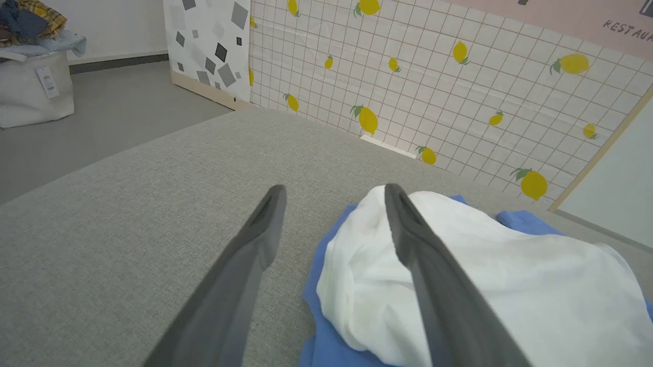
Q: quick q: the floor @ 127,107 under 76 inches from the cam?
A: Yes.
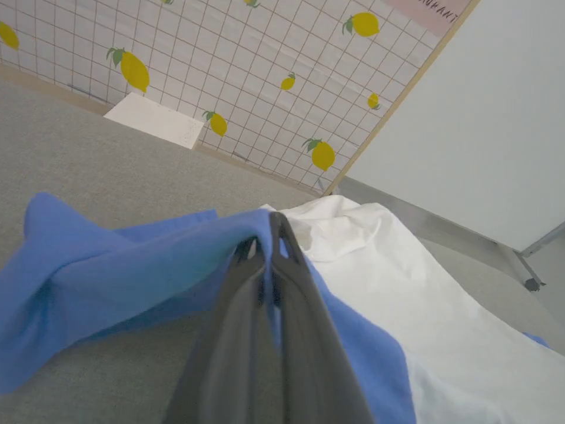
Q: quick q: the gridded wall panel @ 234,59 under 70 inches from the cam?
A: Yes.
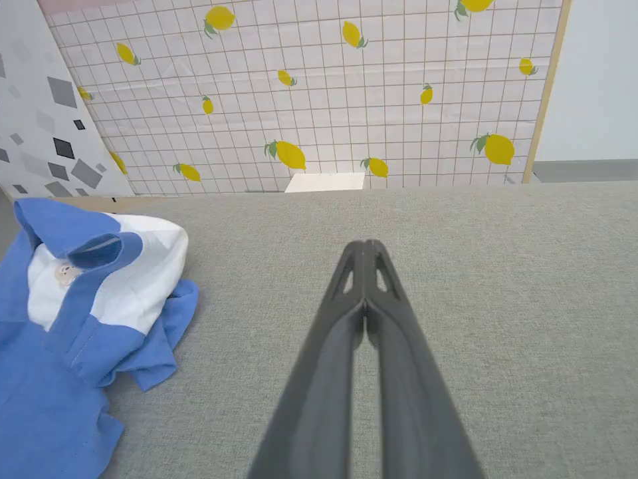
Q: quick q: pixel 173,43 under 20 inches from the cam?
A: No.
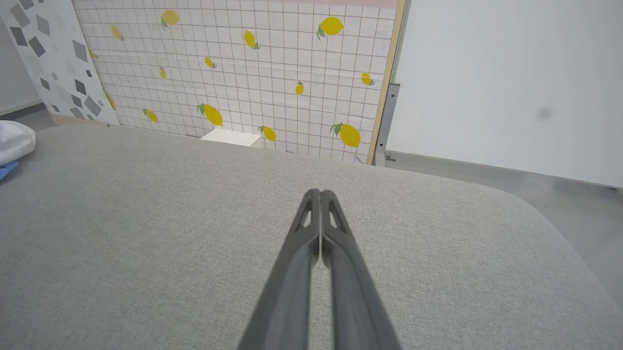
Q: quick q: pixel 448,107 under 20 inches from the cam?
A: No.
